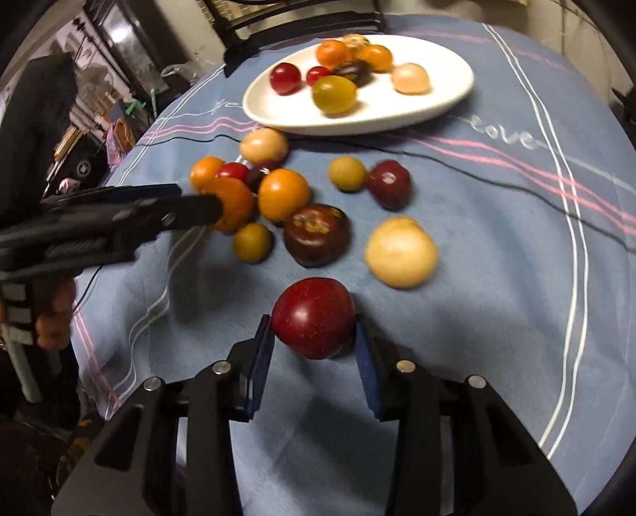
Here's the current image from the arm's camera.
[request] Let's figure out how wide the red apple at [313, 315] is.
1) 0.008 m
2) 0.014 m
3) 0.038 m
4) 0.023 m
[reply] 3
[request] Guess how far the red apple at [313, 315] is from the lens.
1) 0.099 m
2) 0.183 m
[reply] 1
